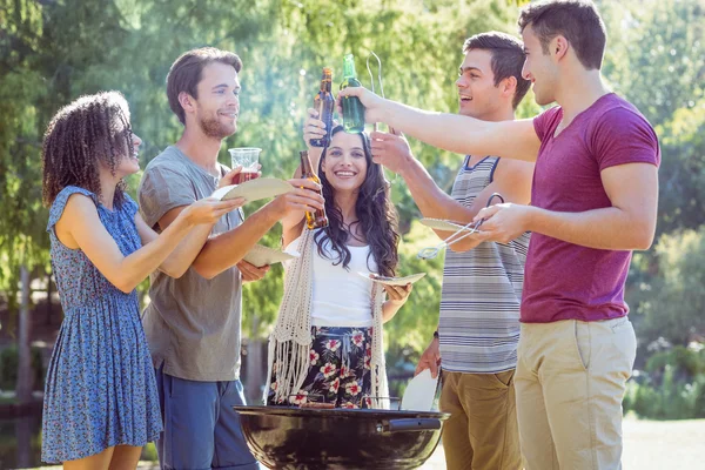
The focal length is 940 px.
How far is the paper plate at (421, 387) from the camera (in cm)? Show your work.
Opposite edges: (425, 369), (425, 411)
True size ≈ 14.3 cm
Size in the image = 411 - 369 = 42 px
Distance = focal length * true size / size in the image = 940 * 14.3 / 42 = 320.0 cm
